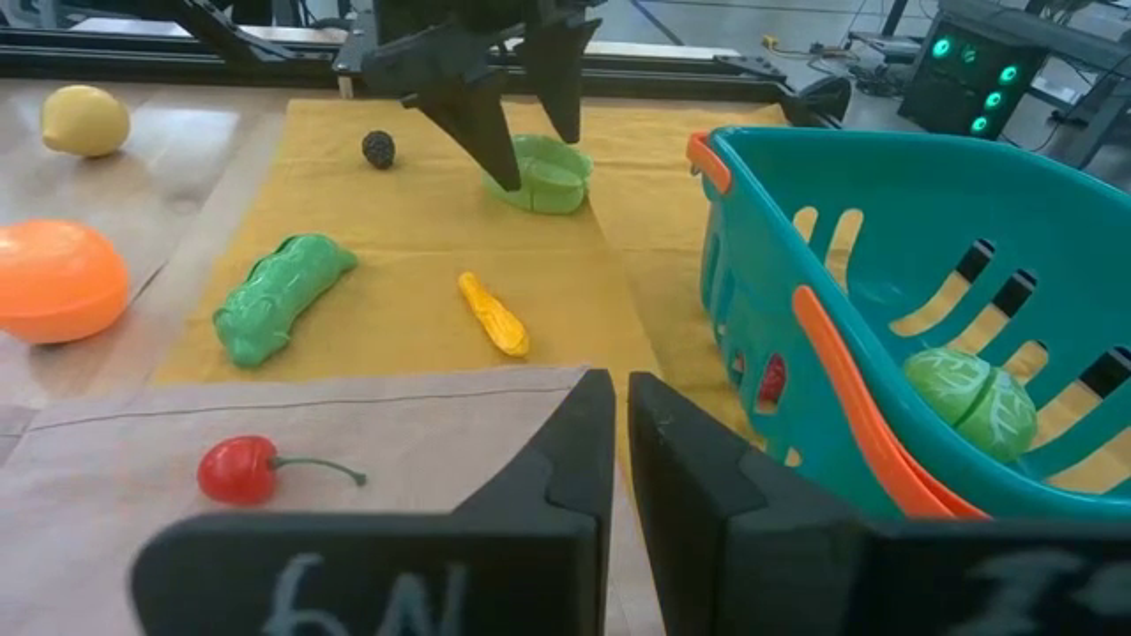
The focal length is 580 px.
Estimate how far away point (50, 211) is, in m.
0.33
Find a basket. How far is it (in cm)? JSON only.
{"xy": [951, 193], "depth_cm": 29.0}
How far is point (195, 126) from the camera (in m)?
0.43
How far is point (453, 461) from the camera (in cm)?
22.7
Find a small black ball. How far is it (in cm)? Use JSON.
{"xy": [379, 149], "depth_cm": 39.9}
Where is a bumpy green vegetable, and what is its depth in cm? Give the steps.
Position in the image: (301, 271)
Edge pixels: (251, 271), (299, 313)
Size in the image = √((299 - 251)² + (313 - 271)²) = 64 px
True size ≈ 2.9 cm
Distance = focal length × true size / size in the image = 580 × 2.9 / 64 = 26.3 cm
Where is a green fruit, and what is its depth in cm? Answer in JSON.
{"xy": [972, 391], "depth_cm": 22.9}
